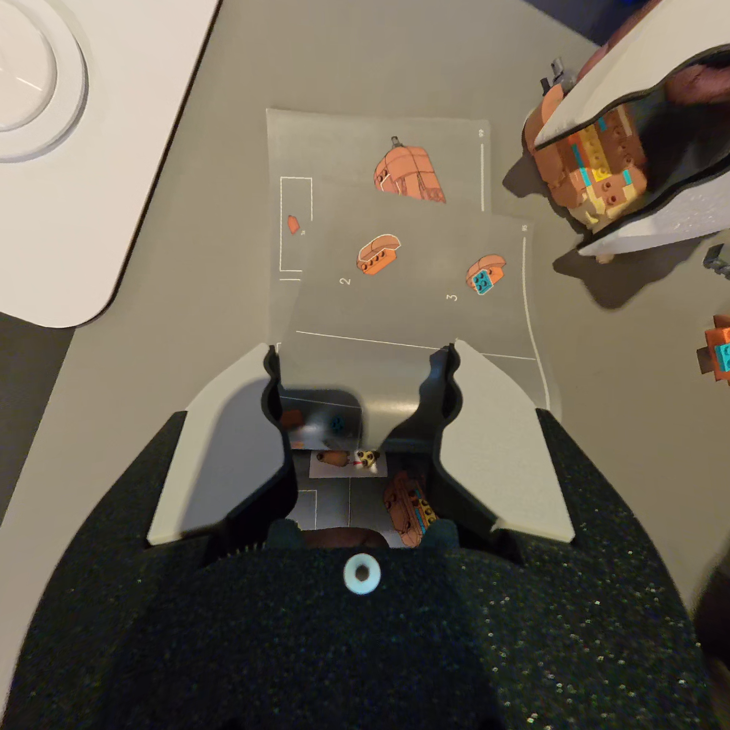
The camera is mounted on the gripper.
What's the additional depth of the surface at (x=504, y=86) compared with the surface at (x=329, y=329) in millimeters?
30 millimeters

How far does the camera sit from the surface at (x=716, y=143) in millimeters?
190 millimeters

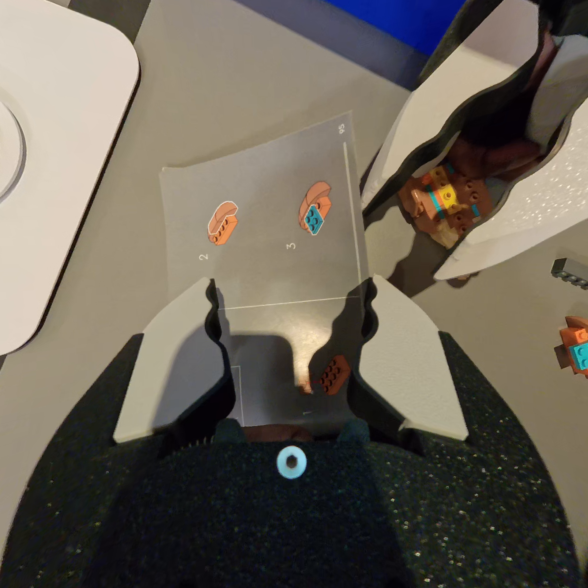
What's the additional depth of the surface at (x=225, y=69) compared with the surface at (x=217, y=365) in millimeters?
96 millimeters

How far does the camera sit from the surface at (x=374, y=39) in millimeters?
179 millimeters

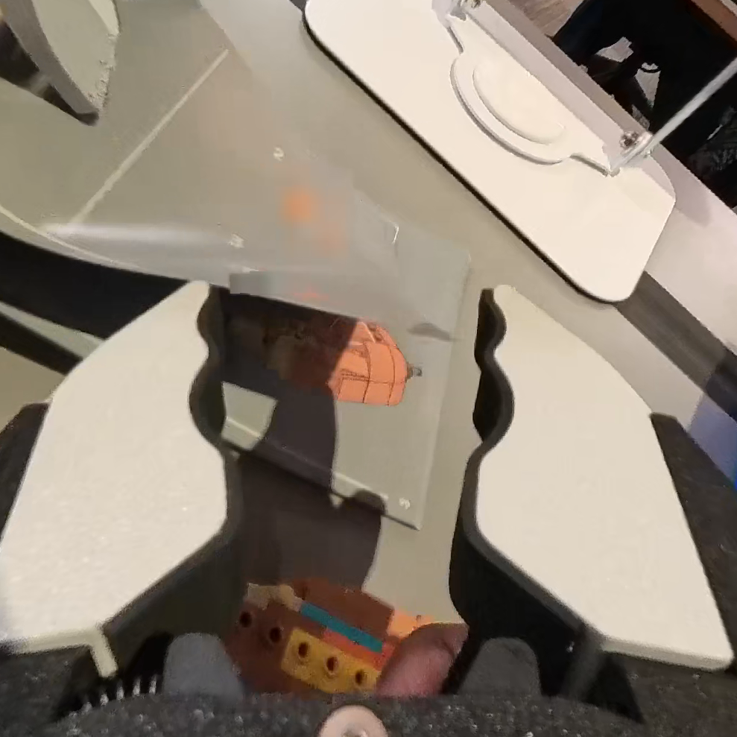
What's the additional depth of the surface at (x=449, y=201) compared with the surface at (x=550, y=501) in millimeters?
203 millimeters

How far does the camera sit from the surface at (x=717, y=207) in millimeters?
416 millimeters

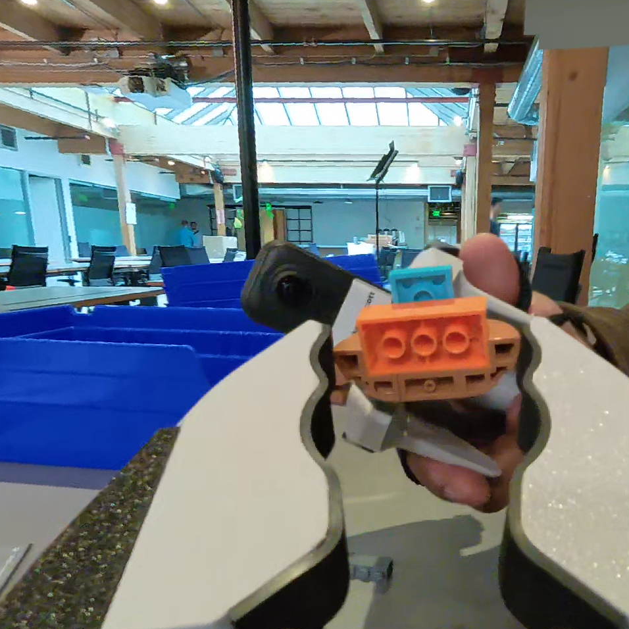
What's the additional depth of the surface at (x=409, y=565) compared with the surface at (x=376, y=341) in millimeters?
139 millimeters

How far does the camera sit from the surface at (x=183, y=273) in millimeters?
890 millimeters

